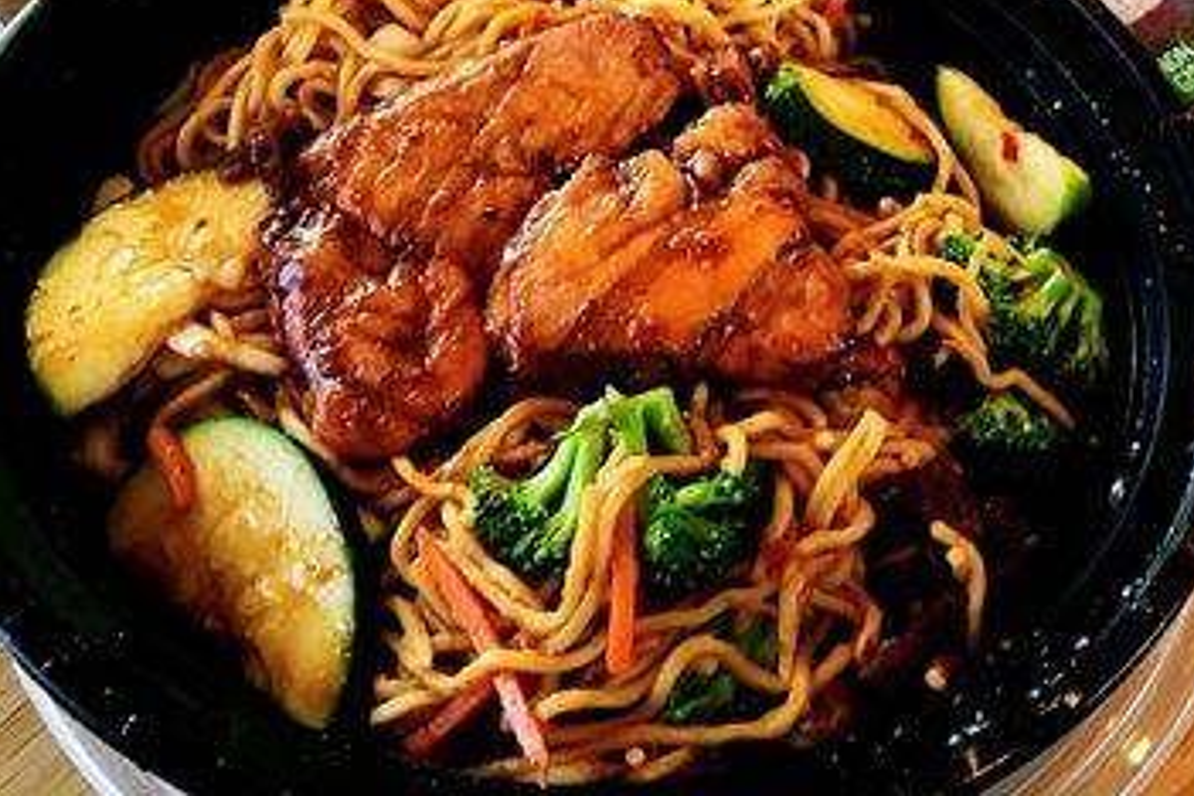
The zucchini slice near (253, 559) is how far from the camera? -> 47.5 cm.
